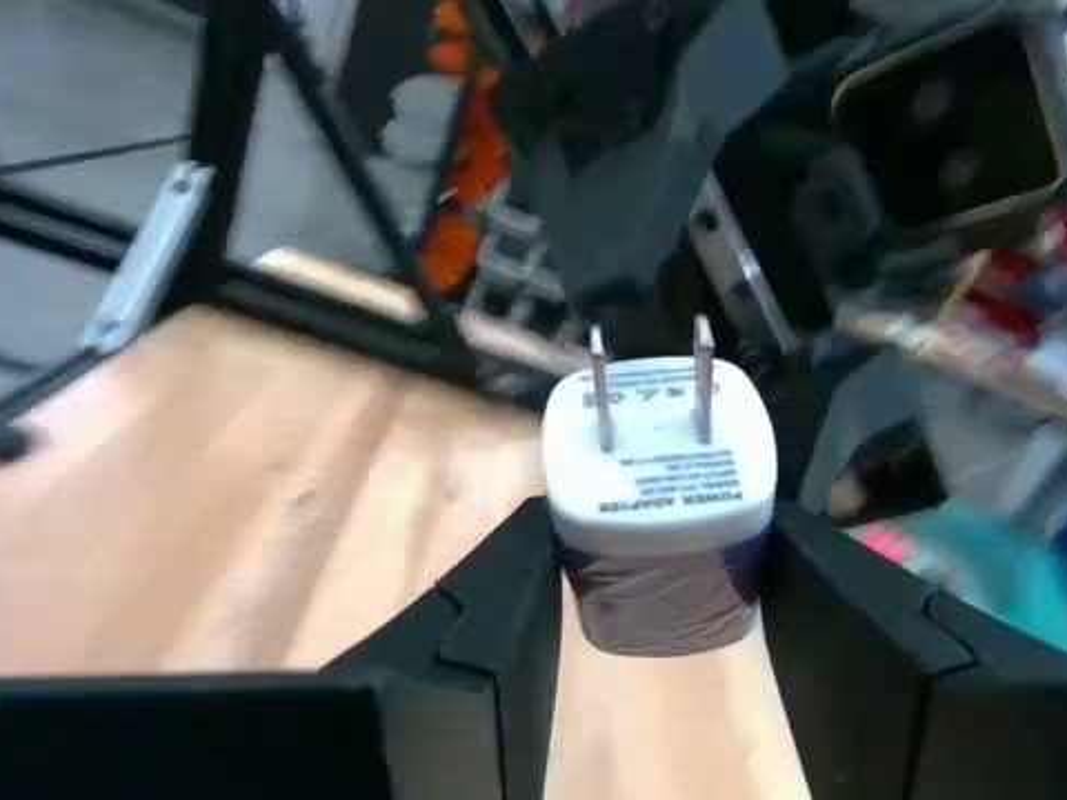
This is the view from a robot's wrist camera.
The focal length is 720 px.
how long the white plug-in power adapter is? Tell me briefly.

It measures roughly 0.041 m.

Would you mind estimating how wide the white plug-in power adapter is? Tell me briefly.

Somewhere near 0.027 m.

